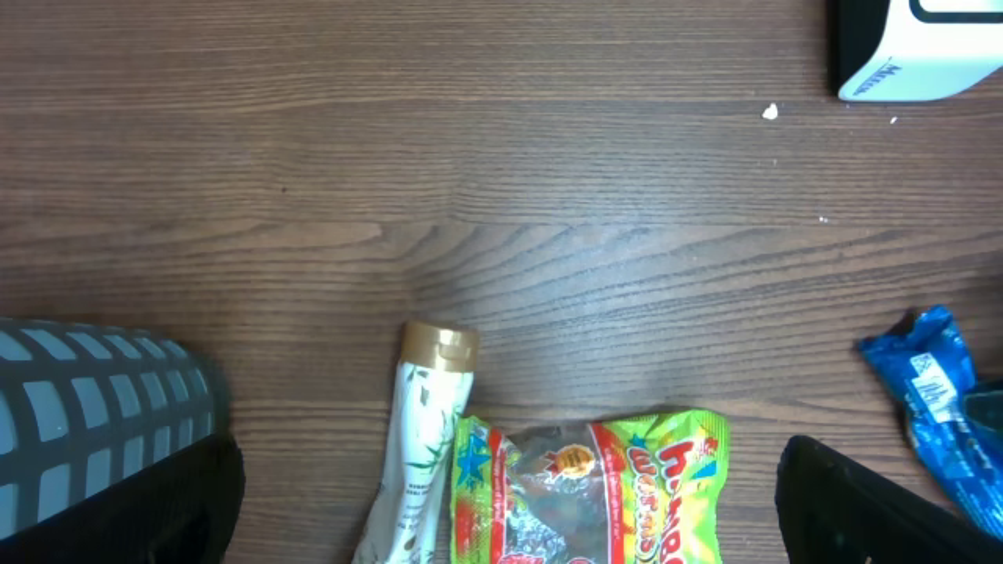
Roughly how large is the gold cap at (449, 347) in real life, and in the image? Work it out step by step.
True size ≈ 4.6 cm
Opposite edges: (402, 340), (477, 352)
Size in pixels = sqrt((477 - 402)^2 + (352 - 340)^2) = 76 px
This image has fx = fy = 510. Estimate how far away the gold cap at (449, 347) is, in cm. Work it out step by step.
Depth = focal length * true size / size in pixels = 510 * 4.6 / 76 = 30.9 cm
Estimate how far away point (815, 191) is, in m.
0.36
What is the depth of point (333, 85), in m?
0.36
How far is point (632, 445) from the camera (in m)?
0.32
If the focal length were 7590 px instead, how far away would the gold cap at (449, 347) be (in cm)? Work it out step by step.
Depth = focal length * true size / size in pixels = 7590 * 4.6 / 76 = 459.4 cm
